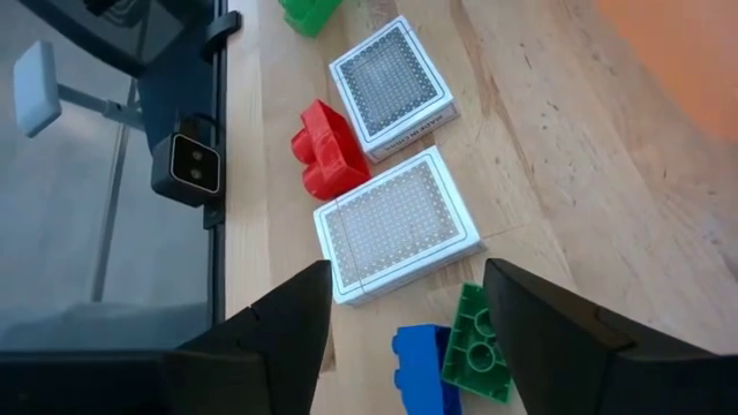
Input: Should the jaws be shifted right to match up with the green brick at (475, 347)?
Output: Yes.
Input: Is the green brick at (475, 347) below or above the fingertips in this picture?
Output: Below.
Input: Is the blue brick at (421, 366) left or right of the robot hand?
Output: Right.
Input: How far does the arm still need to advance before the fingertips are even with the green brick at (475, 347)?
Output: Approx. 4.2 centimeters.
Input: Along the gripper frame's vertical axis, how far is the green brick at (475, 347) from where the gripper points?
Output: Down by 6.4 centimeters.
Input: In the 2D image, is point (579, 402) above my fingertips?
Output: No.
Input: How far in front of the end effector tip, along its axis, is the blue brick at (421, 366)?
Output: Approx. 3.8 centimeters.
